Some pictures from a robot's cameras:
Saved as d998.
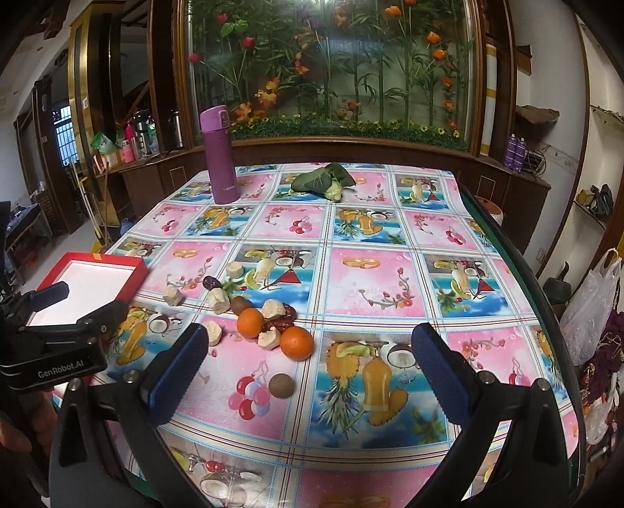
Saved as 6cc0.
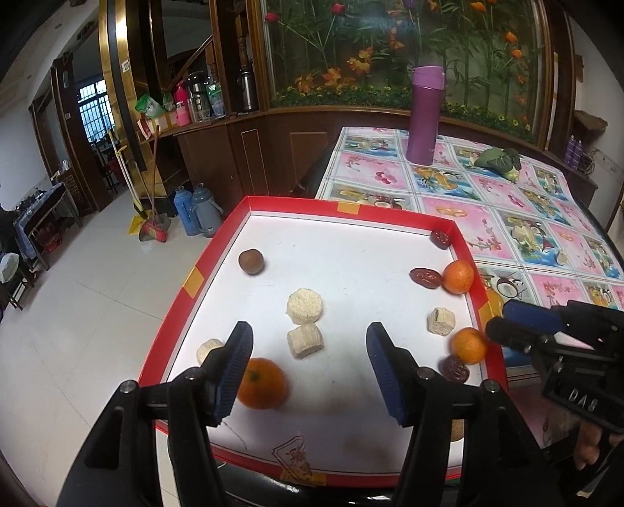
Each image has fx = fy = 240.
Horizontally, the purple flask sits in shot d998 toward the left.
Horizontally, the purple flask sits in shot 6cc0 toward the right.
